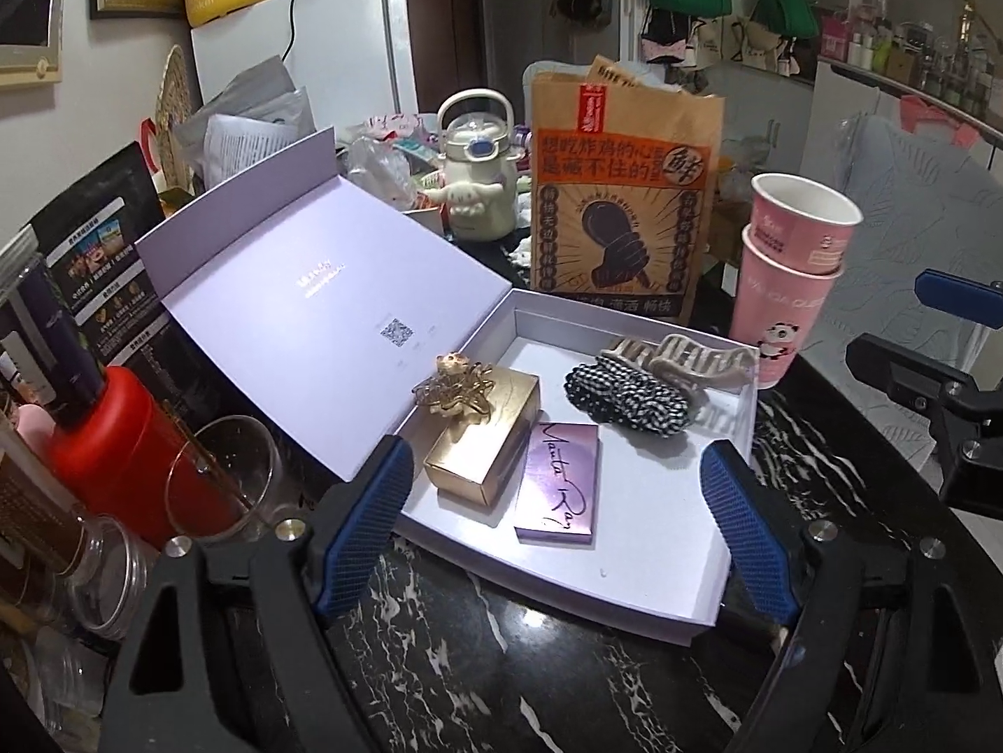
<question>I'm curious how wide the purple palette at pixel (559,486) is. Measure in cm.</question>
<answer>5.2</answer>
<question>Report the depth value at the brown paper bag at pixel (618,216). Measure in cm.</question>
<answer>34.2</answer>
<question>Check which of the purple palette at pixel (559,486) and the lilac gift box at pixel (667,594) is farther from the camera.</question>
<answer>purple palette</answer>
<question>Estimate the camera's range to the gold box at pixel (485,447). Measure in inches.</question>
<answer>10.8</answer>
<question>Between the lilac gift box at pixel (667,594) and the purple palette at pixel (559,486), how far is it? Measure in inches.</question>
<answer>4.1</answer>
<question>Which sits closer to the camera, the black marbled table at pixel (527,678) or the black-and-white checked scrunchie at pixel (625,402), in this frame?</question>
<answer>black marbled table</answer>
